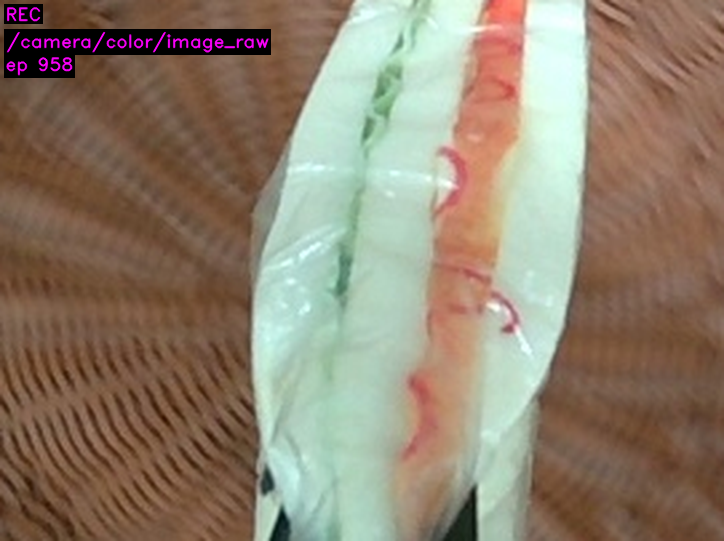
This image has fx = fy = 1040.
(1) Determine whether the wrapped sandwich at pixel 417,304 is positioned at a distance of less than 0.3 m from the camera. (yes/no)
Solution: yes
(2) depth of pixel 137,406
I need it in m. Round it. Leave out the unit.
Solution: 0.31
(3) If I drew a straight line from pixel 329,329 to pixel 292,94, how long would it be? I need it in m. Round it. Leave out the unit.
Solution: 0.15
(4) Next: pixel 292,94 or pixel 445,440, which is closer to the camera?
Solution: pixel 445,440
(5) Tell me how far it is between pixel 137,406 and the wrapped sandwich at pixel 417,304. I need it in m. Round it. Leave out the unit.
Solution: 0.18
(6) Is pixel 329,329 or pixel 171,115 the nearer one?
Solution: pixel 329,329
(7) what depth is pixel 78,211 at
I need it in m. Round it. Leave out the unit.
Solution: 0.30
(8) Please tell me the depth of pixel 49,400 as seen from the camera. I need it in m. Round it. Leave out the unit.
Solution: 0.32
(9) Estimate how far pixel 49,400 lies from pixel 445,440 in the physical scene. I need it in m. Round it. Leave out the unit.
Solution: 0.20
